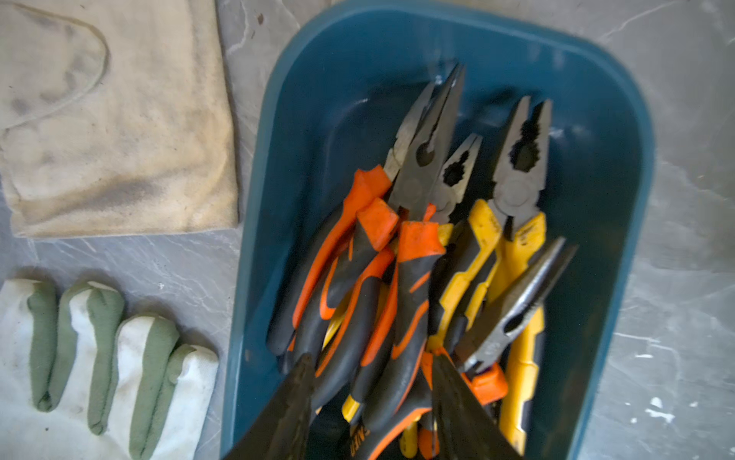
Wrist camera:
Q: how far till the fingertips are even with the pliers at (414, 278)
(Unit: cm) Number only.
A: 3.0
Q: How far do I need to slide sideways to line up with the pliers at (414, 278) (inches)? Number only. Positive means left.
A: -0.8
